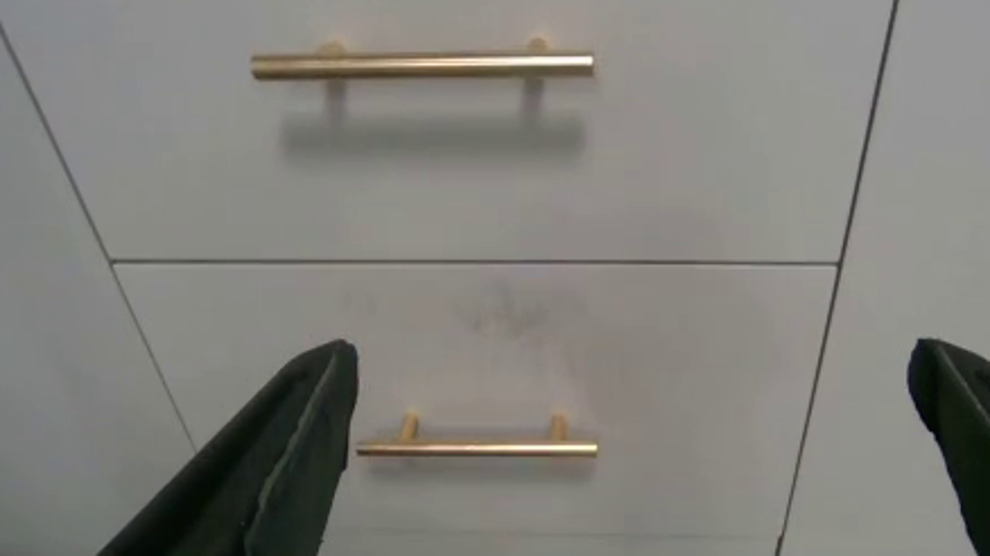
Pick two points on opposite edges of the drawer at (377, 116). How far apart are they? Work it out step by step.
Real span: about 38.8 cm
Endpoints: (46, 116), (866, 116)
Span in pixels = 866 - 46 = 820 px
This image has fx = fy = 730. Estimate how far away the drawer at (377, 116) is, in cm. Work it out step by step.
Distance from the camera = focal length * real span / span in pixels = 730 * 38.8 / 820 = 34.5 cm
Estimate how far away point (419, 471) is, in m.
0.509
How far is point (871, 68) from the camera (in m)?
0.323
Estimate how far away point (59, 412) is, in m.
0.476
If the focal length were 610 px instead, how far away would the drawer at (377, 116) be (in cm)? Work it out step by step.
Distance from the camera = focal length * real span / span in pixels = 610 * 38.8 / 820 = 28.9 cm
